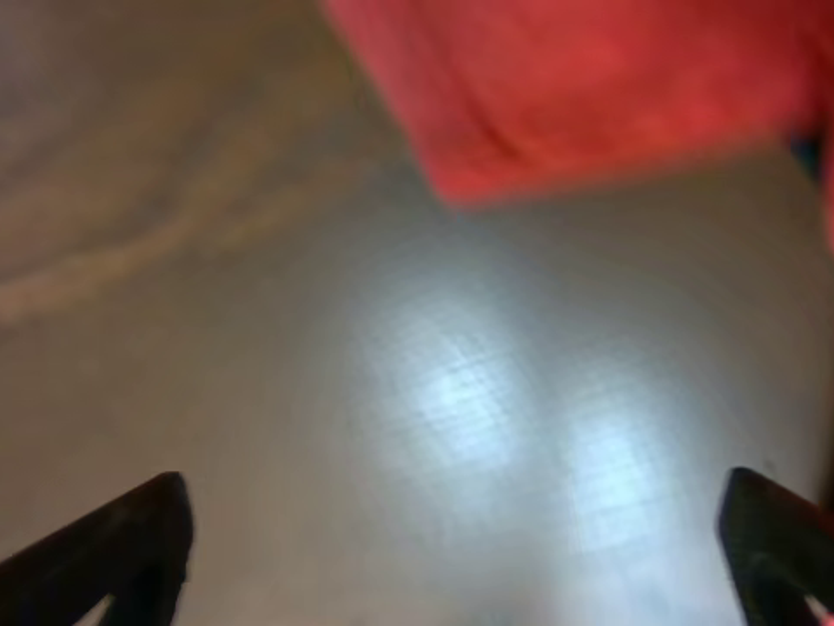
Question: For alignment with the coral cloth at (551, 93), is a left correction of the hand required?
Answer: no

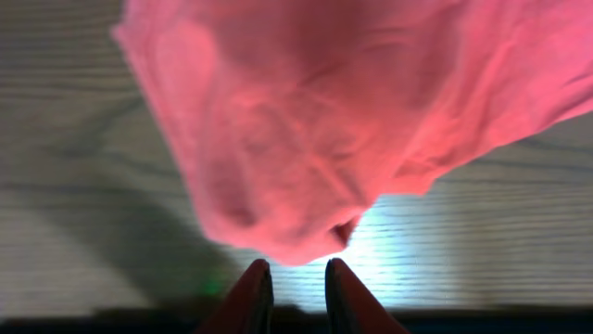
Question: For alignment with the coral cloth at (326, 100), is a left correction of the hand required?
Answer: no

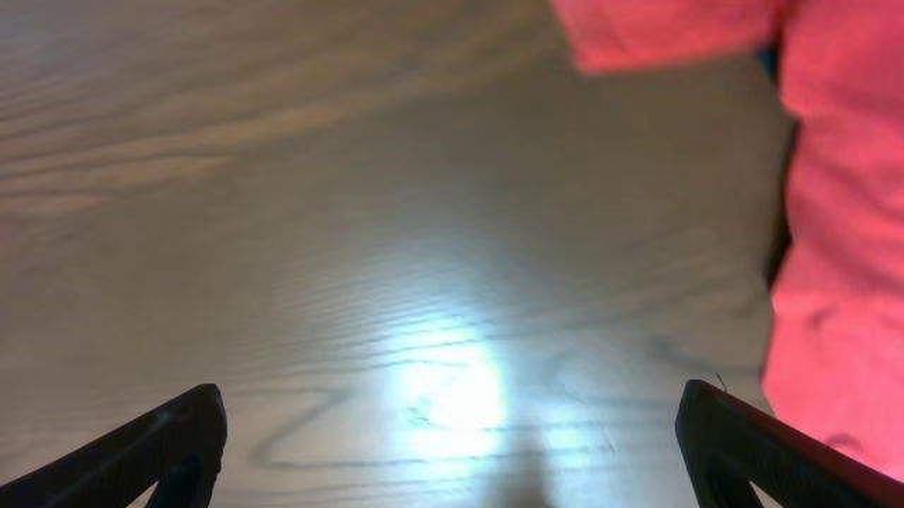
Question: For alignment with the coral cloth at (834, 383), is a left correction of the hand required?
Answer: no

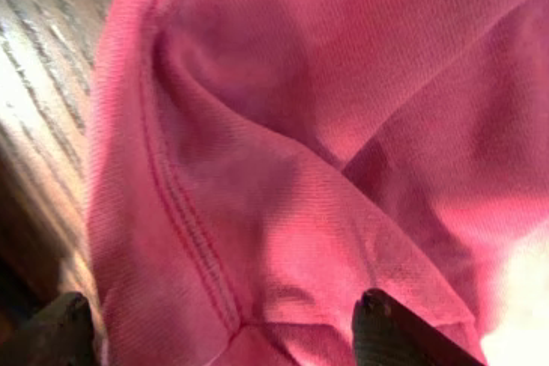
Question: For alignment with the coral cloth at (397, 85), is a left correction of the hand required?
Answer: no

